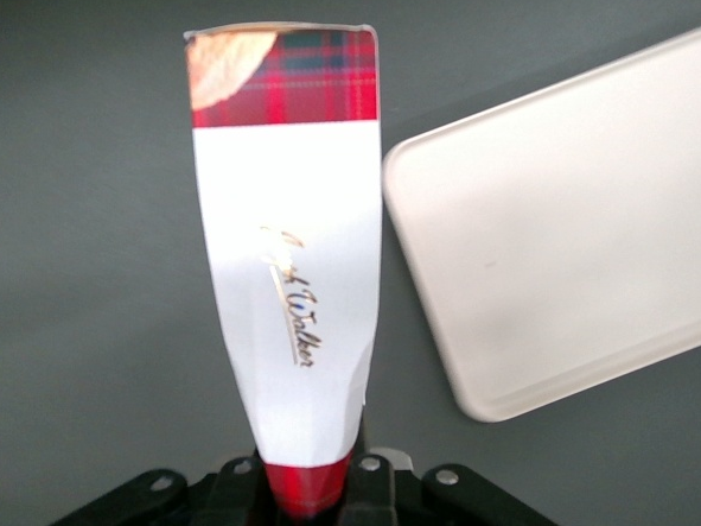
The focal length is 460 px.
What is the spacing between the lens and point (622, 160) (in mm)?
389

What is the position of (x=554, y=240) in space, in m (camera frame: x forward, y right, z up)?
(0.393, 0.174, 0.019)

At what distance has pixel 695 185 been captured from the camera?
0.391m

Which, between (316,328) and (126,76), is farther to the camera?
(126,76)

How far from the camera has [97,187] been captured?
387mm

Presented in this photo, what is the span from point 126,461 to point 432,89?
418 mm

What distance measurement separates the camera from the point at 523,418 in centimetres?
40.2

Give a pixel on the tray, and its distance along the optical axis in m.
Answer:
[581, 222], 0.393 m

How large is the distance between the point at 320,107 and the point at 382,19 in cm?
33.8

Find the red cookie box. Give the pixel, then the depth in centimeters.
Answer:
(287, 264), 9.6 centimeters

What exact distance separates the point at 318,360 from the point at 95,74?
0.387 metres

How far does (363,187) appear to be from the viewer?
95 millimetres

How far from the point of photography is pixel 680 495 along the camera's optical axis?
16.14 inches

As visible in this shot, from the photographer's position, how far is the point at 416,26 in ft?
1.256

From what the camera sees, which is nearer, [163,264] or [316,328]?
[316,328]

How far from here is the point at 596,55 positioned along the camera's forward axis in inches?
15.14

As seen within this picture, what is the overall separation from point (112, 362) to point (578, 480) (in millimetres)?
429

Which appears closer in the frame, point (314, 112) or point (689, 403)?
point (314, 112)

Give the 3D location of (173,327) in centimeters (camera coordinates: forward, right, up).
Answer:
(39.9, -15.5, -5.6)
